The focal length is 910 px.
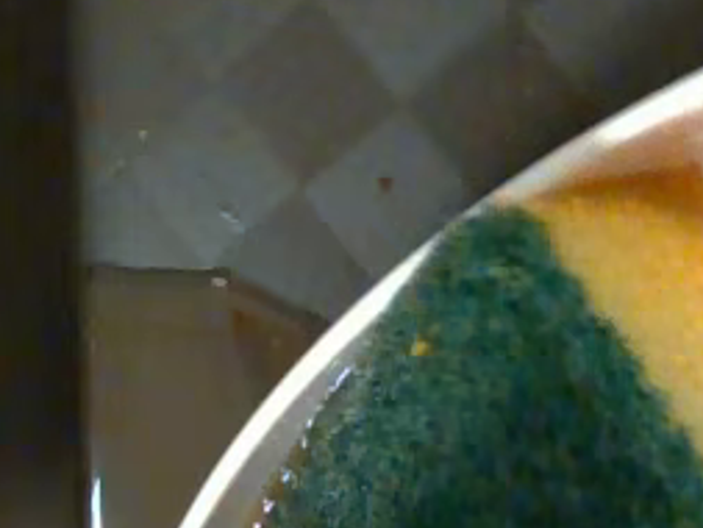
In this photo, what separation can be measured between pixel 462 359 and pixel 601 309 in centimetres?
1.2

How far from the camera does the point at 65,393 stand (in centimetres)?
10.3

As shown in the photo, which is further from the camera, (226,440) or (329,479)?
(226,440)

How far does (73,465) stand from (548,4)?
73mm

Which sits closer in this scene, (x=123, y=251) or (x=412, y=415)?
(x=412, y=415)

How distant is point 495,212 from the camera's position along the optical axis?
78 millimetres

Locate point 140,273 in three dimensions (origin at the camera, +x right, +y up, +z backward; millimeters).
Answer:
(-23, -1, -97)

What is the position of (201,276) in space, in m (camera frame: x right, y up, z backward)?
(-0.016, -0.001, -0.096)

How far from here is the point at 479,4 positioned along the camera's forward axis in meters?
0.084

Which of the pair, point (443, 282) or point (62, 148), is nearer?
point (443, 282)

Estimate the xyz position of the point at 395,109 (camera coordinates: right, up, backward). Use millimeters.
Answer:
(4, 15, -87)

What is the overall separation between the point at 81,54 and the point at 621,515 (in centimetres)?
6.7

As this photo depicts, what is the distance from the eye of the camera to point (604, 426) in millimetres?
70

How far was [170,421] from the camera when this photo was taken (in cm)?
10.1

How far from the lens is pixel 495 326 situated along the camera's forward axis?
72 millimetres

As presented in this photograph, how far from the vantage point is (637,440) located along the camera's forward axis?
2.74 inches

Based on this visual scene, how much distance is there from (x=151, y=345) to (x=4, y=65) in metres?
0.033

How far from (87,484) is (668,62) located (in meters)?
0.078

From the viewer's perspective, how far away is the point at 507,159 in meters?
0.086

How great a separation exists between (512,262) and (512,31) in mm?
23

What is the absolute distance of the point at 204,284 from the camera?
9.6 centimetres
